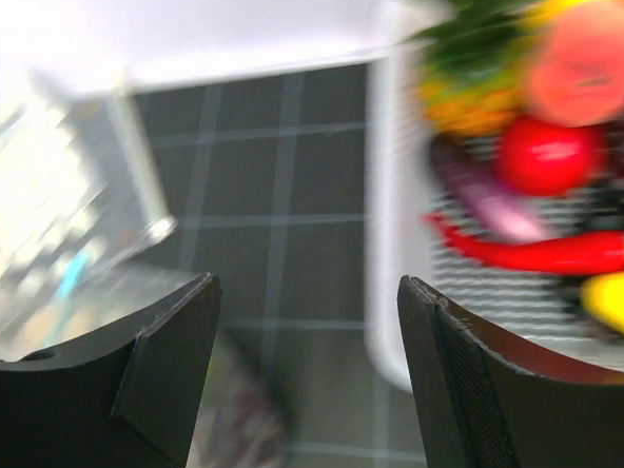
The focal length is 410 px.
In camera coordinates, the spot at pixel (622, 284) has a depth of 0.28 metres.
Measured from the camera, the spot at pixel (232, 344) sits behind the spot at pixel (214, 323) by 0.26 metres.
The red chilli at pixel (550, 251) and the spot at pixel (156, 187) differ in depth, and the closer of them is the red chilli at pixel (550, 251).
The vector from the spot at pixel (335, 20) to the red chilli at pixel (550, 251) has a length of 0.32 metres.
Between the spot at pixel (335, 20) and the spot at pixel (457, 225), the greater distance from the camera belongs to the spot at pixel (335, 20).
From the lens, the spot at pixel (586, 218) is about 0.34 metres away.
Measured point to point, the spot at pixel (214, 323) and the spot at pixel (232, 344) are 0.28 metres apart.
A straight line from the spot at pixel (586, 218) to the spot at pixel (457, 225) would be 0.10 metres long.
